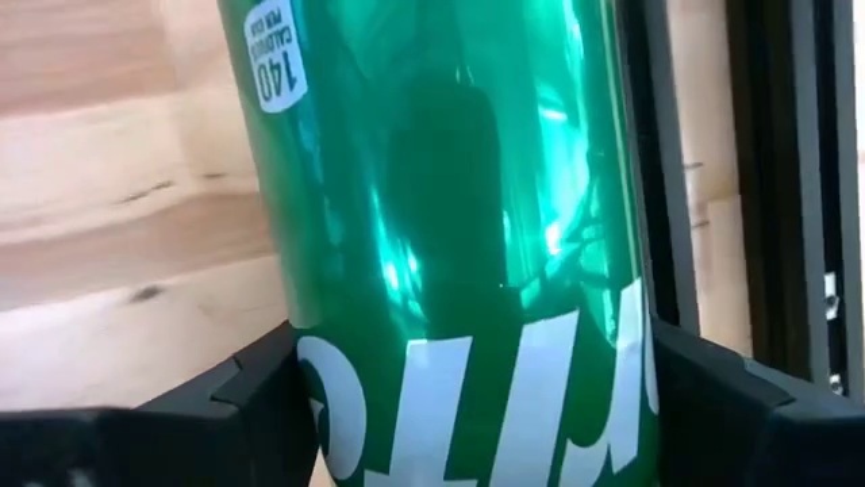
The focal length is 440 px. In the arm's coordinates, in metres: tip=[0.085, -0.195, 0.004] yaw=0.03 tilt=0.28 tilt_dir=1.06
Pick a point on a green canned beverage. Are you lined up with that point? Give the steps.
Green canned beverage: at (460, 230)
Going straight down, the gripper lands at: (483, 318)
Offset right in the image ≈ -0.014 m
Offset up in the image ≈ 0.025 m
Image right, in the arm's axes = (cos(yaw), sin(yaw)) = (cos(0.03), sin(0.03)) = (1.000, 0.030)
Image up, in the arm's axes = (-sin(yaw), cos(yaw)) = (-0.030, 1.000)
Move = offset right × image right + offset up × image up = -0.014 × (1.000, 0.030) + 0.025 × (-0.030, 1.000) = (-0.015, 0.025) m
Goal = tip + move = (0.085, -0.195) + (-0.015, 0.025) = (0.070, -0.170) m
Distance to move = √((-0.015)² + 0.025²) = 0.029 m
Lined up (within 0.02 m)? 0.029 ≥ 0.02, so no
